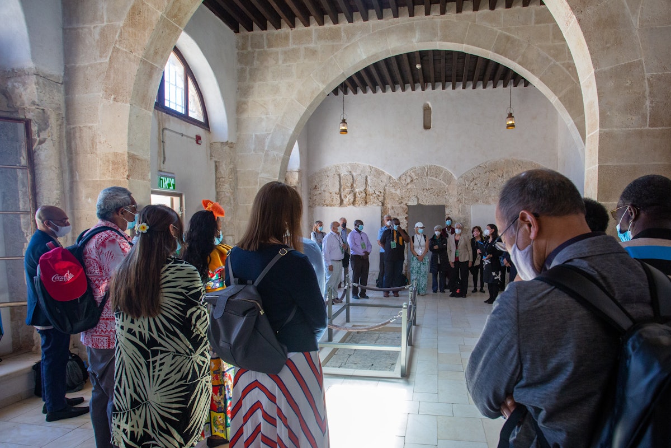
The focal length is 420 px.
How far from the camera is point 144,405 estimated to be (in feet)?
6.33

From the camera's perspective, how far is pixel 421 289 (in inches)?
361

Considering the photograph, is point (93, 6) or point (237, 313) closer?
point (237, 313)

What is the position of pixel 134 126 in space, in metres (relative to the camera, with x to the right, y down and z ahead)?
(-1.84, -0.89, 3.81)

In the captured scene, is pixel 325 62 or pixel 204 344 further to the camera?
pixel 325 62

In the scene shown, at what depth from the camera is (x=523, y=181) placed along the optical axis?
3.55 ft

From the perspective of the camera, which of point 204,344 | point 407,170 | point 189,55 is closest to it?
point 204,344

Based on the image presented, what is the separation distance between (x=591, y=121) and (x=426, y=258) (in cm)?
631

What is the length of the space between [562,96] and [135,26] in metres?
5.89

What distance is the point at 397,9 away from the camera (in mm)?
6574

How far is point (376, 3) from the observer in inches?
251

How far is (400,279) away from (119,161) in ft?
21.5

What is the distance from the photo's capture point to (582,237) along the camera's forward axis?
3.25 ft

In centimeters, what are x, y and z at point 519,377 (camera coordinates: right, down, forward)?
(42, 35, 94)

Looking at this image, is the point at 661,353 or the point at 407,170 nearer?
the point at 661,353

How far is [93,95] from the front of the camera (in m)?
3.77

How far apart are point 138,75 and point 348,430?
11.5 feet

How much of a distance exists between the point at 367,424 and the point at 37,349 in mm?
3311

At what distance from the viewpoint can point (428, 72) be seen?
980cm

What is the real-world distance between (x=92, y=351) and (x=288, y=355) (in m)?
1.50

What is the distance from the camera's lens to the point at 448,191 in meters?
10.7

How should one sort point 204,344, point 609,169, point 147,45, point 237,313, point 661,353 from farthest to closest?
point 147,45 > point 609,169 > point 204,344 > point 237,313 > point 661,353

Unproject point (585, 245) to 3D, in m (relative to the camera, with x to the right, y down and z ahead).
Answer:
(0.58, 0.05, 0.97)
